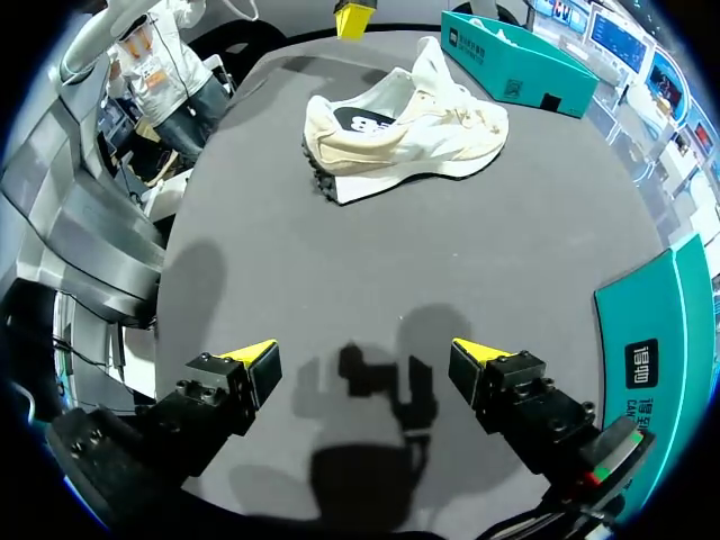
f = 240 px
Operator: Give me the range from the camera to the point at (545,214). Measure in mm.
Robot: 248 mm.
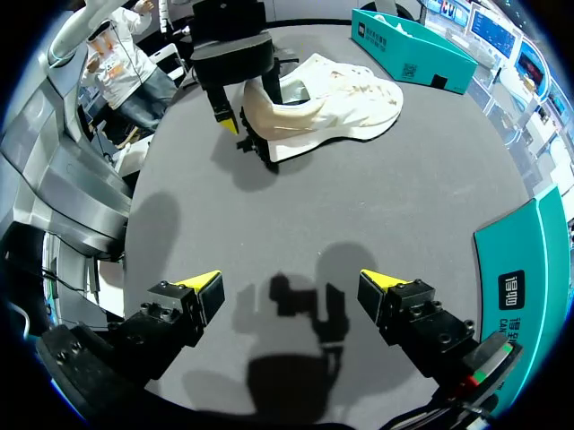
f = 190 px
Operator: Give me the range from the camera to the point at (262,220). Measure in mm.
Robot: 248 mm.
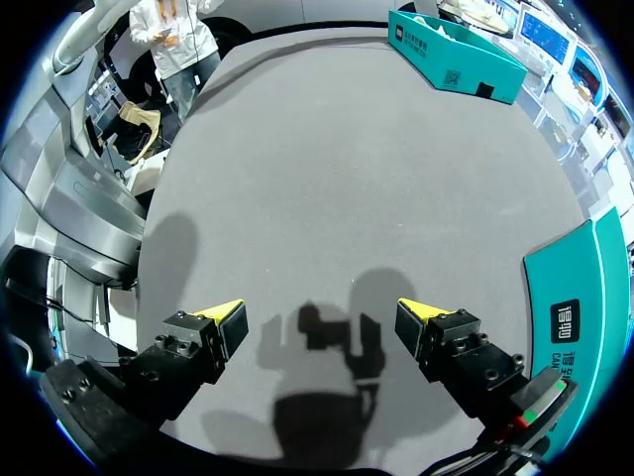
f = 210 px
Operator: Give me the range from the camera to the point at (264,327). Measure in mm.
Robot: 212 mm.
